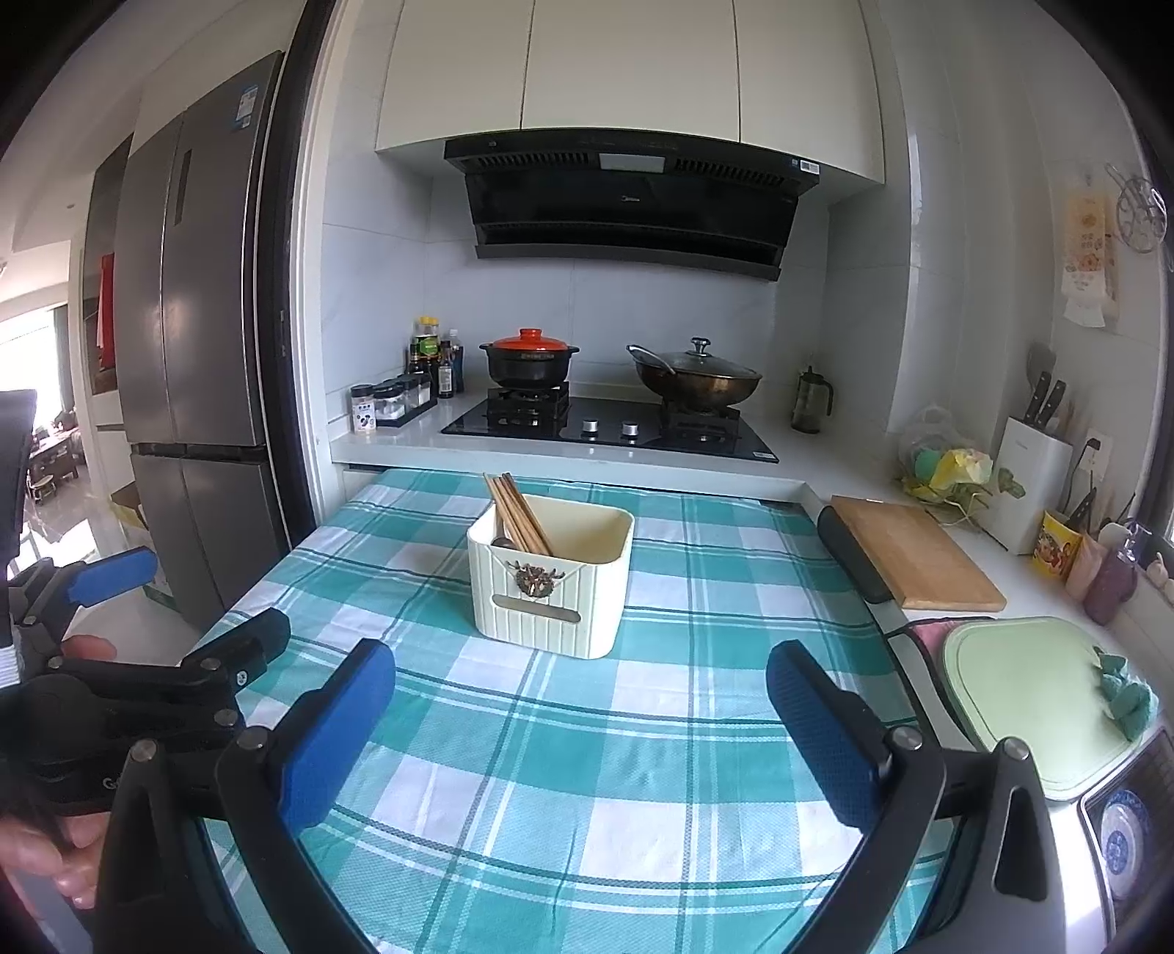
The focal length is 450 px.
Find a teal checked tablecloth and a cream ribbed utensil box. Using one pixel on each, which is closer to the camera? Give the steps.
Teal checked tablecloth: at (587, 770), depth ≈ 34.7 cm
Cream ribbed utensil box: at (547, 605), depth ≈ 45.5 cm
Depths: 34.7 < 45.5
Closer to the camera: teal checked tablecloth
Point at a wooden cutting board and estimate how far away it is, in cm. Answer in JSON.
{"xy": [917, 561], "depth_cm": 52.3}
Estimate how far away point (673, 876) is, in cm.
25.2
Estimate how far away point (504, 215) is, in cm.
105.4
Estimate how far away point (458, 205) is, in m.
1.172
